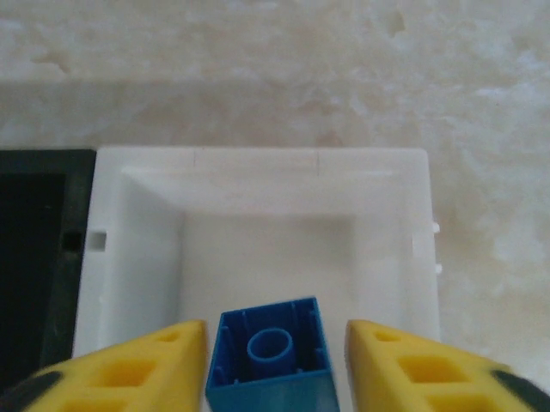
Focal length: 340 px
[request] In a horizontally flipped print of this photo, which half, right or left, should you tell a friend to check for the part of the black container at (45, 184)?
[reply] right
[request] Would turning the camera left reduce the error in centring the black container at (45, 184)?
[reply] yes
